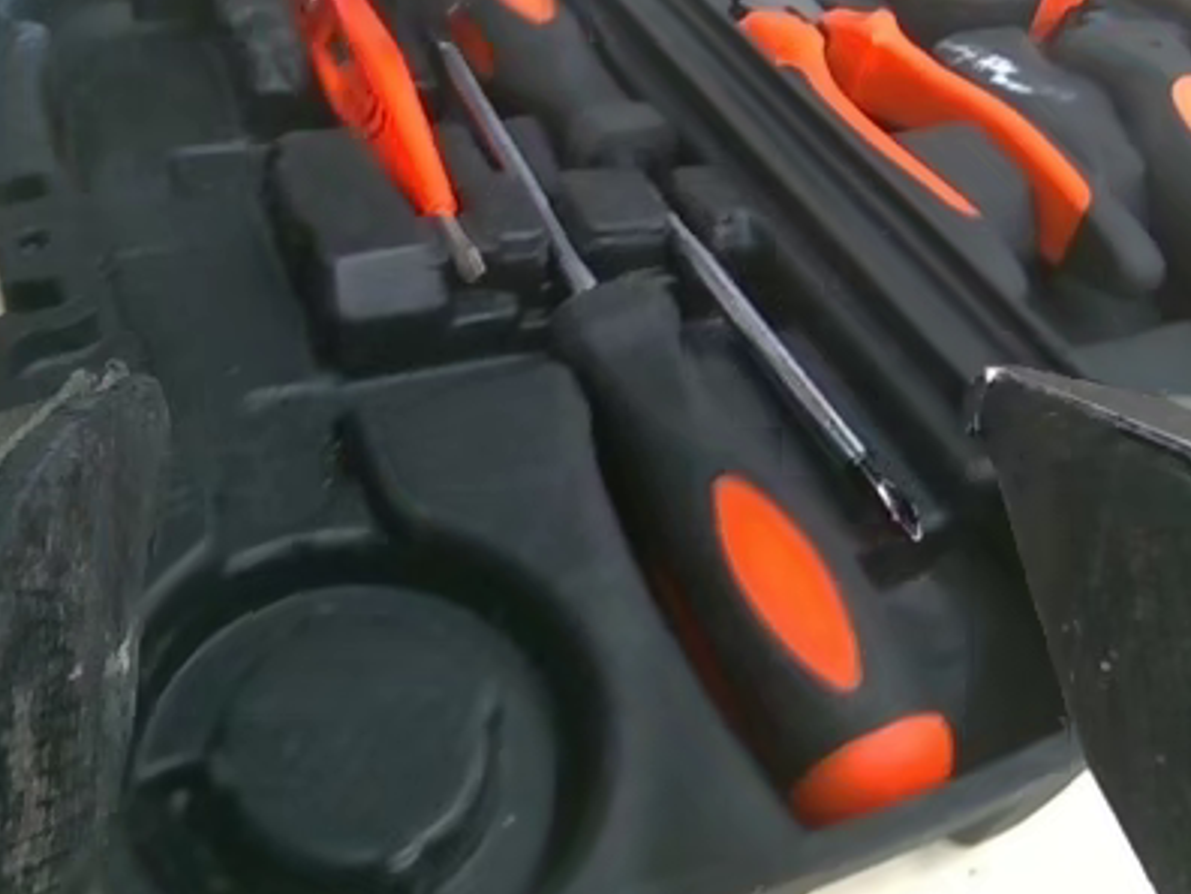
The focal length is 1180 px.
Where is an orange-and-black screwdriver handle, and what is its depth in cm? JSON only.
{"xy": [783, 606], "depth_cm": 15.0}
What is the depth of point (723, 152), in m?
0.234
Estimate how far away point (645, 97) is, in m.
0.249
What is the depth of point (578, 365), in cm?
18.5
